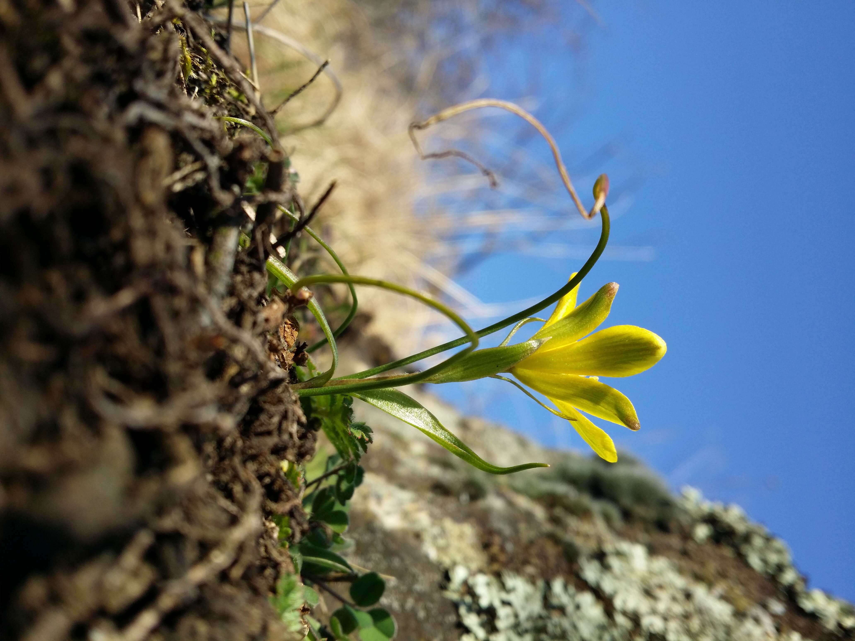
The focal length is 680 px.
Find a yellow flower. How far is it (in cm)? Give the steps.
Pixel: (588, 362)
Edges: (571, 277), (604, 458)
Apparent size = √((604 - 571)² + (458 - 277)²) = 184 px
Real size ≈ 1.9 cm
Distance = focal length × real size / apparent size = 680 × 1.9 / 184 = 7.0 cm
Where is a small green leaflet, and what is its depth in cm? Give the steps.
Pixel: (432, 428)
Edges: (353, 394), (548, 466)
Apparent size = √((548 - 353)² + (466 - 394)²) = 208 px
Real size ≈ 2.0 cm
Distance = focal length × real size / apparent size = 680 × 2.0 / 208 = 6.5 cm
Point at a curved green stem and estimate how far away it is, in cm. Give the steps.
Pixel: (511, 318)
Edges: (342, 377), (606, 243)
Apparent size = √((606 - 342)² + (377 - 243)²) = 296 px
Real size ≈ 2.9 cm
Distance = focal length × real size / apparent size = 680 × 2.9 / 296 = 6.7 cm
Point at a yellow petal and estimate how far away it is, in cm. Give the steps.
Pixel: (602, 354)
Edges: (520, 364), (665, 345)
Apparent size = √((665 - 520)² + (364 - 345)²) = 146 px
Real size ≈ 1.5 cm
Distance = focal length × real size / apparent size = 680 × 1.5 / 146 = 7.0 cm
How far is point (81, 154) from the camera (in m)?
0.039
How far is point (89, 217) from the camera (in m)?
0.041
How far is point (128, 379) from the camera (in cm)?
4.2
